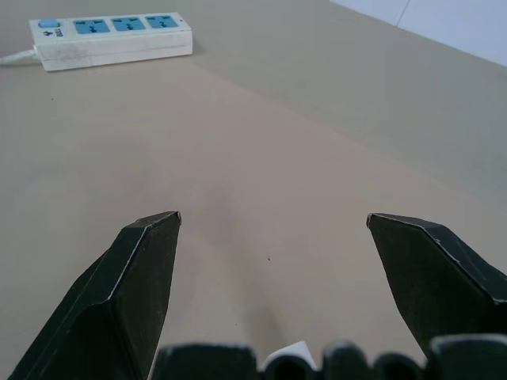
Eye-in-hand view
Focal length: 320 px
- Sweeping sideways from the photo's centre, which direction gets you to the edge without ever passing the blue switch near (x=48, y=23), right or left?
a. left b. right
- b
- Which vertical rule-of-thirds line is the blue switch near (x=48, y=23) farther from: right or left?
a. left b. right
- b
